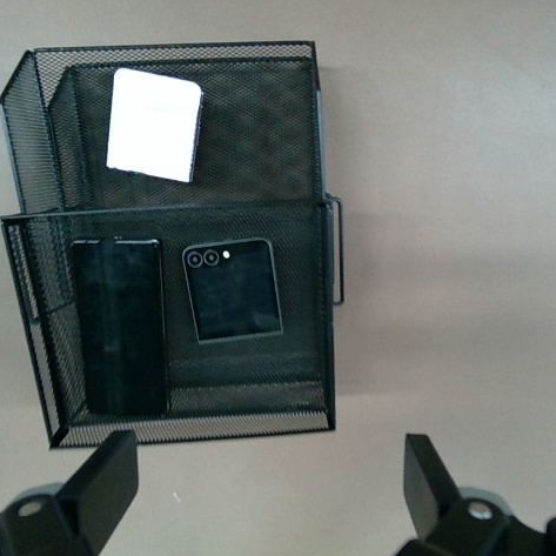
The basket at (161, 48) left of the gripper?
(a) No
(b) Yes

(b) Yes

For the fingertips to meet the folded phone at (232, 290), what sideways, vertical and forward/back shift is required?
(a) 66mm right, 8mm up, 338mm forward
(b) 66mm left, 8mm up, 338mm forward

(b) 66mm left, 8mm up, 338mm forward

How much farther forward along the gripper's axis is the slab than the fingertips?
(a) 159mm
(b) 278mm

(b) 278mm

After going 400mm forward, am I still short of the basket?
(a) No
(b) Yes

(a) No

What is the forward (approach-axis) distance from the jaw tips to the white phone at (156, 107)?
(a) 631mm
(b) 1337mm
(c) 141mm
(d) 298mm

(d) 298mm

